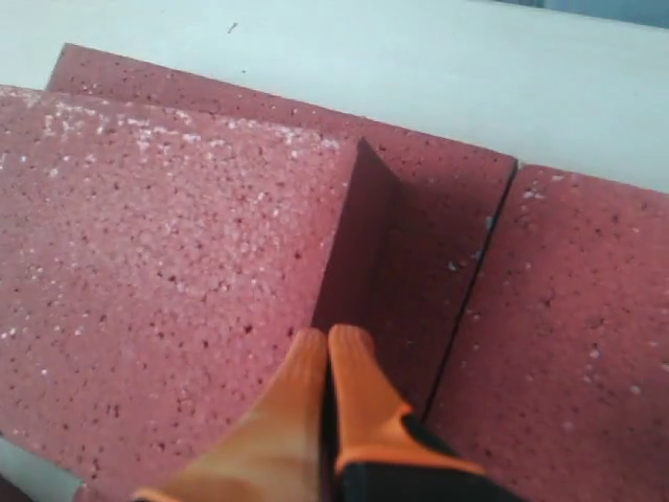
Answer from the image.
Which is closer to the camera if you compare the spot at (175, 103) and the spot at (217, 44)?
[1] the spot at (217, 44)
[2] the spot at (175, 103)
2
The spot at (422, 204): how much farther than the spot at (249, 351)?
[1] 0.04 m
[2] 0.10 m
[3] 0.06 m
1
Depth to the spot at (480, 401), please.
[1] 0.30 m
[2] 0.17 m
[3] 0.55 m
2
